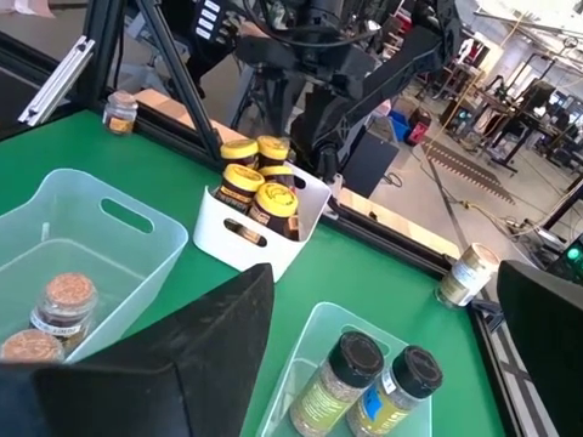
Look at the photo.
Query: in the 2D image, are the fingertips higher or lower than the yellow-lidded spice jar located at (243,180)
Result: lower
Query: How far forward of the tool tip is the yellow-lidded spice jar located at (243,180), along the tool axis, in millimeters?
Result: 353
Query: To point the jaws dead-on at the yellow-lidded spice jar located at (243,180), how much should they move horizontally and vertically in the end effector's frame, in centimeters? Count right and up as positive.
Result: -12.9, -6.6
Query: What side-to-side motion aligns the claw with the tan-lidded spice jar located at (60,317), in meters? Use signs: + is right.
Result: -0.224
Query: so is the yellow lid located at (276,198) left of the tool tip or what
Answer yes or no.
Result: yes
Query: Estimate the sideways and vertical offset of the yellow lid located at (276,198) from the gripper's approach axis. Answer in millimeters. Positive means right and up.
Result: -90, -86
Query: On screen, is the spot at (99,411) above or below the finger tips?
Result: below
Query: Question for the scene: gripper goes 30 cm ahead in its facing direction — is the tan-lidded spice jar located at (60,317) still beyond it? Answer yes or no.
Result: no
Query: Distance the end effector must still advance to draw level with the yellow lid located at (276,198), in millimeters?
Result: 346
